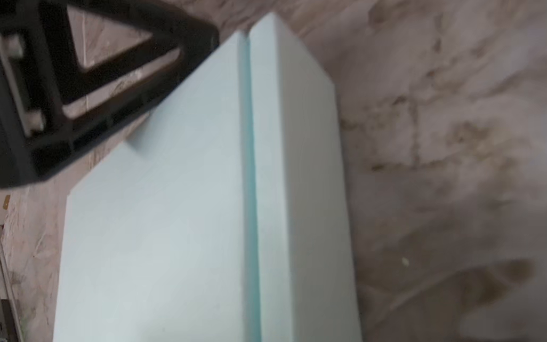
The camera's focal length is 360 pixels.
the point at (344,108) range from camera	5 in
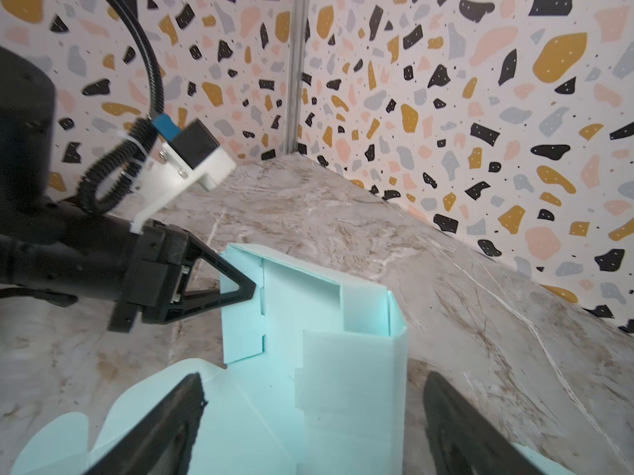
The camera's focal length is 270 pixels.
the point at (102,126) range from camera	21 in
